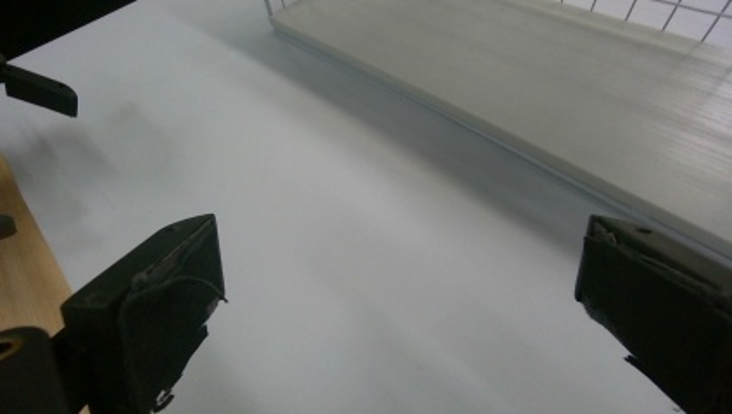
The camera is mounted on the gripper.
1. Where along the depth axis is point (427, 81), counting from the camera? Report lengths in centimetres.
I'd estimate 27.0 cm.
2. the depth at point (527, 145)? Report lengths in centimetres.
22.8 cm.
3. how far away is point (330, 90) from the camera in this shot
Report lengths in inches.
Somewhere near 11.8 in.
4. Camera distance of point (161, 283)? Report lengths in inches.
Close to 2.6 in.
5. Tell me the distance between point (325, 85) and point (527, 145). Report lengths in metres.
Straight line: 0.163 m.
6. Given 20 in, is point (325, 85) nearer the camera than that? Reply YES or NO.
YES
